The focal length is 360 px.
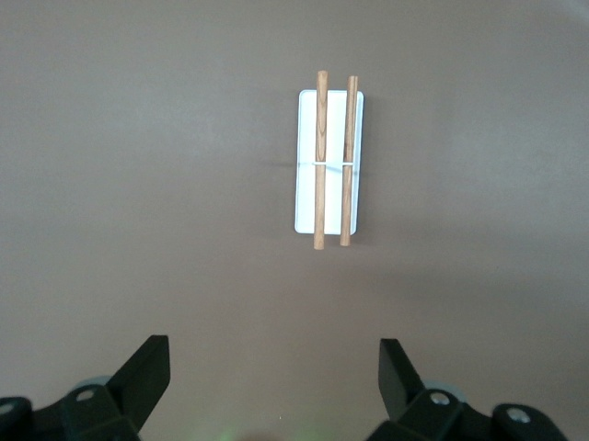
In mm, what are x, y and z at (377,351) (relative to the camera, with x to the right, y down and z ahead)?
(149, 236, 658)

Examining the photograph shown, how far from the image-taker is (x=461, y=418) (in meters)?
0.101

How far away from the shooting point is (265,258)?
0.642 metres

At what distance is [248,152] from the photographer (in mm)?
615

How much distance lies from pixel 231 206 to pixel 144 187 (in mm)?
158

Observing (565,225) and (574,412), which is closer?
(565,225)

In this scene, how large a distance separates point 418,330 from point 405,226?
195mm

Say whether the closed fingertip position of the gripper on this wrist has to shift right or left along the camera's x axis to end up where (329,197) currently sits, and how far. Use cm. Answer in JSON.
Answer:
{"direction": "right", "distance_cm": 6.3}

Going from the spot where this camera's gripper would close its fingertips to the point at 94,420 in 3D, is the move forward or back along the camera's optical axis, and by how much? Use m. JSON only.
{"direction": "back", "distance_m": 0.064}

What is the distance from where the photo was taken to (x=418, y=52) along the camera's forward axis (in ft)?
1.893

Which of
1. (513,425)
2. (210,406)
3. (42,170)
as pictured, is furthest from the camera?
(210,406)

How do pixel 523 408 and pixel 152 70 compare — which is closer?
pixel 523 408

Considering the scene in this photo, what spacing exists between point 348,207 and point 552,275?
1.326 ft

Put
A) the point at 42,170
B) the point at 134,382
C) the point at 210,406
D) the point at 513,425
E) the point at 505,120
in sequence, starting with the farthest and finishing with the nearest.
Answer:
the point at 210,406, the point at 42,170, the point at 505,120, the point at 134,382, the point at 513,425

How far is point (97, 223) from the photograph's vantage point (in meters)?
0.646

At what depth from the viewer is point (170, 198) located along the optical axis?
2.077ft

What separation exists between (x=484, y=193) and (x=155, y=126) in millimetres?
576

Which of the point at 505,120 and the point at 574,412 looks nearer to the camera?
the point at 505,120

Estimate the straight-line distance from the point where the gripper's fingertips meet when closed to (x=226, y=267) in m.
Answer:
0.498

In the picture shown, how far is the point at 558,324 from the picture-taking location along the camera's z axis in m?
0.634

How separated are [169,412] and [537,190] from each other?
794 mm

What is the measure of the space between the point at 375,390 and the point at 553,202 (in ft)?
1.514

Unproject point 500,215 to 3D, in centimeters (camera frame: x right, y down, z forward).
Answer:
(34.9, -1.5, 61.0)

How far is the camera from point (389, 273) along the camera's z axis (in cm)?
63.5

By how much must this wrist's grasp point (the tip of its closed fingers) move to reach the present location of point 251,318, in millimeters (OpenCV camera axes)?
(-74, 112, 496)

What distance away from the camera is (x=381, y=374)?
0.508ft

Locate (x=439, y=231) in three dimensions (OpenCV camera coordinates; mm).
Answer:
(247, 13, 620)
